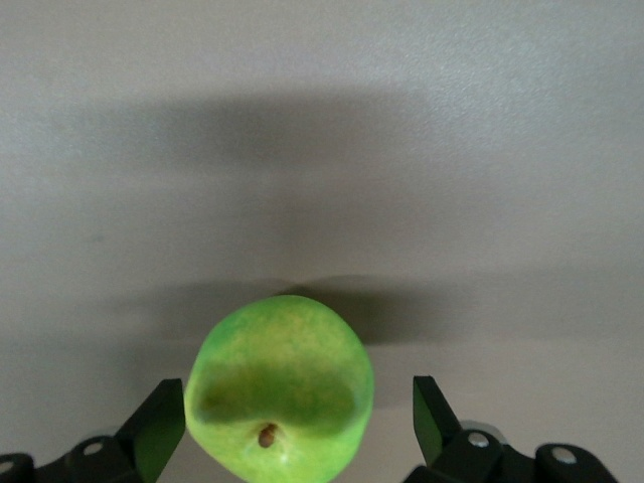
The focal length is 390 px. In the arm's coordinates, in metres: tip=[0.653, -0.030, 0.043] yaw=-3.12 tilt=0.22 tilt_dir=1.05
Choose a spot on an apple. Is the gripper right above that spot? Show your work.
Apple: pixel (281, 391)
Spot straight below the gripper: (298, 384)
Gap right in the picture ≈ -0.003 m
Gap up in the picture ≈ 0.011 m
Picture right, in the arm's axes = (cos(yaw), sin(yaw)) = (cos(-3.12), sin(-3.12)) = (-1.000, -0.022)
Picture up, in the arm's axes = (-sin(yaw), cos(yaw)) = (0.022, -1.000)
Move = gap right × picture right + gap up × picture up = -0.003 × (-1.000, -0.022) + 0.011 × (0.022, -1.000) = (0.003, -0.011) m
New position = tip + move = (0.653, -0.030) + (0.003, -0.011) = (0.656, -0.041) m
Distance to move = √(0.003² + (-0.011)²) = 0.011 m
Lined up (within 0.02 m)? 0.011 < 0.02, so yes
